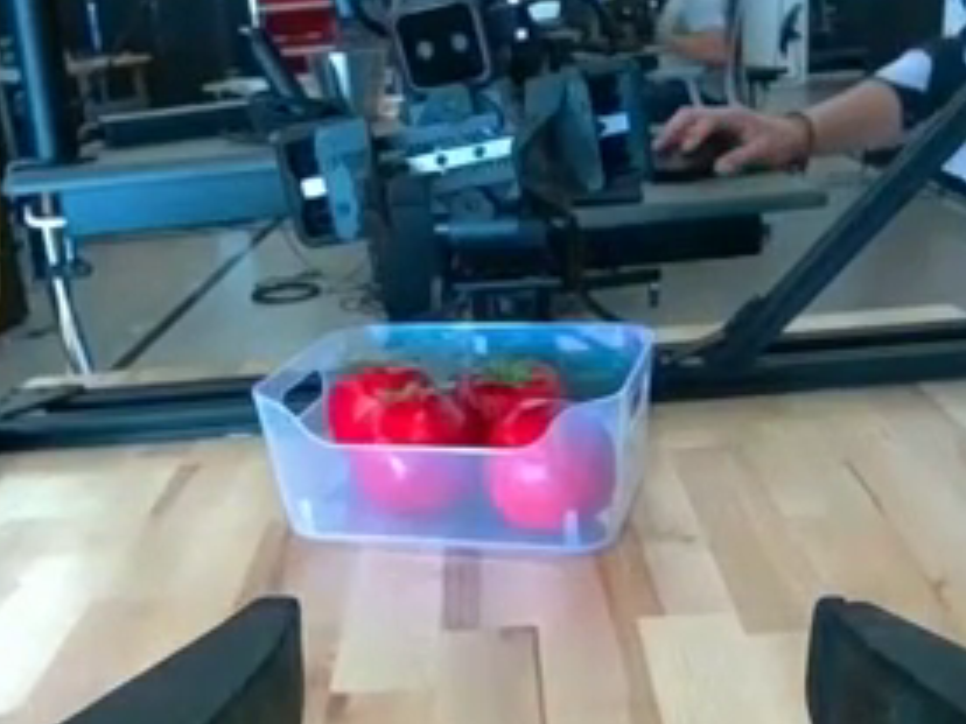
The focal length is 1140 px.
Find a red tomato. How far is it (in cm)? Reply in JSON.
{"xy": [512, 382], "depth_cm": 62.0}
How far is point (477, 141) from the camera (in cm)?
57.1
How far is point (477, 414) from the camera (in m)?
0.62
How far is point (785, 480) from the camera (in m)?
0.62
